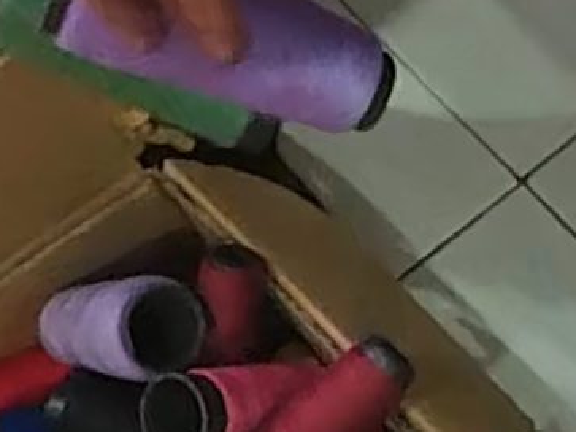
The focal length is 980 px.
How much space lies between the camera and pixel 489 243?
84.9cm

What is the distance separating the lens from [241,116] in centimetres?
39.3

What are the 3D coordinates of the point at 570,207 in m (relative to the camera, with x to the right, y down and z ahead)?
(0.252, -0.009, 0.855)

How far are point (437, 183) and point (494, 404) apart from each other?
337 mm

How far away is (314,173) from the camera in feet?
2.91

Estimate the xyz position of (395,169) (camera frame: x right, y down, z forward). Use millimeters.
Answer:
(99, -43, 901)

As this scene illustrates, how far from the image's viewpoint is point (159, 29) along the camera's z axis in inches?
12.94

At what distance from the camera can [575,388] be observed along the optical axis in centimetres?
77.5

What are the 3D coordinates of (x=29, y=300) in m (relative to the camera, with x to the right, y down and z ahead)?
(-0.145, 0.050, 0.598)

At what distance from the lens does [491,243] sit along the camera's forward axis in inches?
33.42

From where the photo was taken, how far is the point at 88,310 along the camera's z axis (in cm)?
54.0

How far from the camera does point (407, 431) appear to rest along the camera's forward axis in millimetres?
504

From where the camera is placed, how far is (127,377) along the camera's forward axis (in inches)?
20.13

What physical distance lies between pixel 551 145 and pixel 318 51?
58.2 centimetres
